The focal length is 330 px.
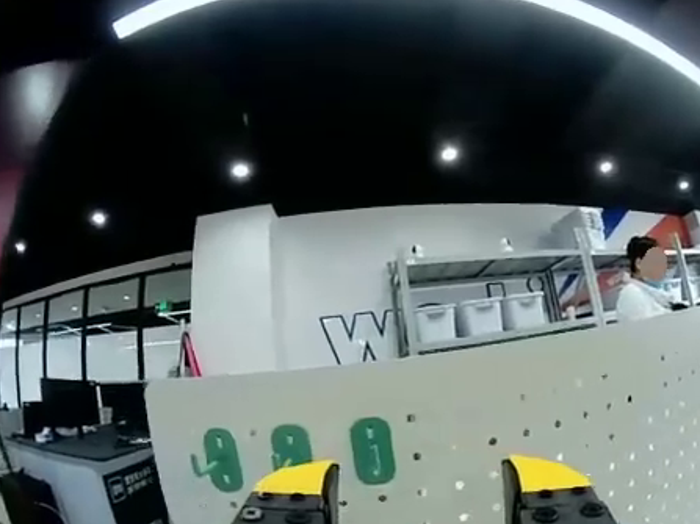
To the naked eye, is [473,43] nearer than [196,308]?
Yes

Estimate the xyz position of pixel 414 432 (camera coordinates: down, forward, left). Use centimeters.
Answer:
(10.5, 18.1, -3.7)

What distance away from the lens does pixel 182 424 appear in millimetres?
190

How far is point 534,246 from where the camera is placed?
110.34 inches

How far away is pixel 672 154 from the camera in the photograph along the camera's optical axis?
2245 millimetres

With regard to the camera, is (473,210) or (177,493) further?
(473,210)

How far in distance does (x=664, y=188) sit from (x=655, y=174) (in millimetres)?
442

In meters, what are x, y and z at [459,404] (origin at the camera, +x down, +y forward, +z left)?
(0.089, 0.185, -0.067)

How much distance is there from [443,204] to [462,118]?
0.95m

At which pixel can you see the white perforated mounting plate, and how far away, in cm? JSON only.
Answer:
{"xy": [578, 443], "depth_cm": 16.7}

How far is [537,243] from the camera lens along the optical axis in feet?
9.23

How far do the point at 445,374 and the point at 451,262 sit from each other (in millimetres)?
2103

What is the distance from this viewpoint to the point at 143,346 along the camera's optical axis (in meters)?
3.11

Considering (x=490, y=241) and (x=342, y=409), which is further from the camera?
(x=490, y=241)

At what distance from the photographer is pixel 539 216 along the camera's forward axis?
115.11 inches

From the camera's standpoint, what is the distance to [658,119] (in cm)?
193.4

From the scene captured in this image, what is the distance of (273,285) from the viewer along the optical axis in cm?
257.4

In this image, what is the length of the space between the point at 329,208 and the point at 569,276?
7.740 ft
